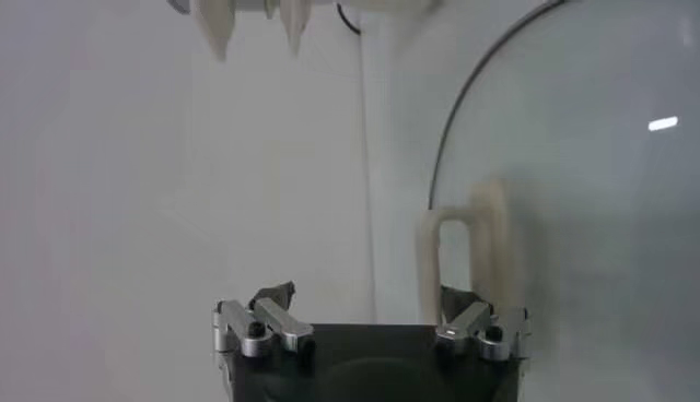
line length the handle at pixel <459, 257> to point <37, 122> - 59.7 cm
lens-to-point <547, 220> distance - 20.6 cm
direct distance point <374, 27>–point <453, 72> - 24.0 cm
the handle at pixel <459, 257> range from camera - 30.1 cm
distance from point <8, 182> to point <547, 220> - 66.2 cm
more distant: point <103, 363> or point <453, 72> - point <103, 363>
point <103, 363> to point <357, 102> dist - 54.5 cm
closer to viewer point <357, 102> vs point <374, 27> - point <374, 27>
